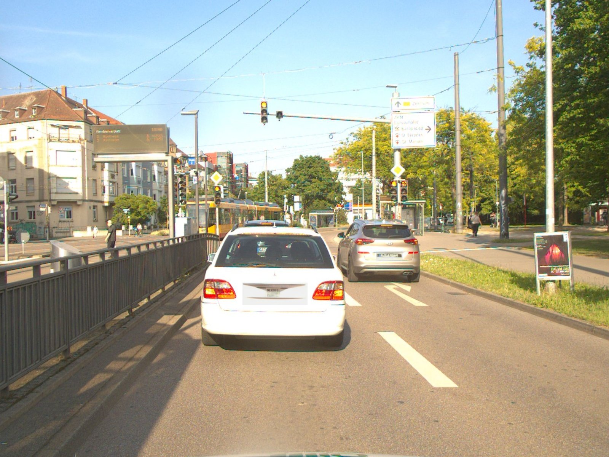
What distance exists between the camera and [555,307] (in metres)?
10.7

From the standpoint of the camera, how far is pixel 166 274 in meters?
11.9

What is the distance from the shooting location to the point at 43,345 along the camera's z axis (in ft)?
17.1

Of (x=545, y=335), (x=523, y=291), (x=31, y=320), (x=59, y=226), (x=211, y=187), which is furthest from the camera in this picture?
(x=59, y=226)

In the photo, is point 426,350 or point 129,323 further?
point 129,323

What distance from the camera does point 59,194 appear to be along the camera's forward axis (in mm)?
77429

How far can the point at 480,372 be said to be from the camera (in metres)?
6.48

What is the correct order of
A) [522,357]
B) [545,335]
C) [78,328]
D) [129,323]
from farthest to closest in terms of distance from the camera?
[545,335]
[129,323]
[522,357]
[78,328]

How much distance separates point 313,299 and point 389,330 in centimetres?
249

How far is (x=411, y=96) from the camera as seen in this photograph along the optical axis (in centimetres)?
2475

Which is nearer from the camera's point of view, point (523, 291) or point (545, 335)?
point (545, 335)

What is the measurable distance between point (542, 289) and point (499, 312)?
1872 millimetres

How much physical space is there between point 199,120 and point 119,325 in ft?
40.3

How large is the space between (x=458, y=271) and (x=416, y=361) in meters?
10.7

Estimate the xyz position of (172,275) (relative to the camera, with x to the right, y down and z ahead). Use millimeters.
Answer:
(-2717, 912, 12544)

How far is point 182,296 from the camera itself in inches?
461

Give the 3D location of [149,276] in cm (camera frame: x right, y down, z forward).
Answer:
(-259, 76, 1019)

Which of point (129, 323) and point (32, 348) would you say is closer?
point (32, 348)

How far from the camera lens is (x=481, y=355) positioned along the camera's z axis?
24.1 ft

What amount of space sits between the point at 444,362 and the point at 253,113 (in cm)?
1887

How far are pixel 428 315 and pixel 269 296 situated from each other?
4.57 metres

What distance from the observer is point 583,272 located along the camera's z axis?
51.1 feet

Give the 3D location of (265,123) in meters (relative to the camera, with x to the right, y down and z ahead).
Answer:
(-1.54, -3.96, 24.35)
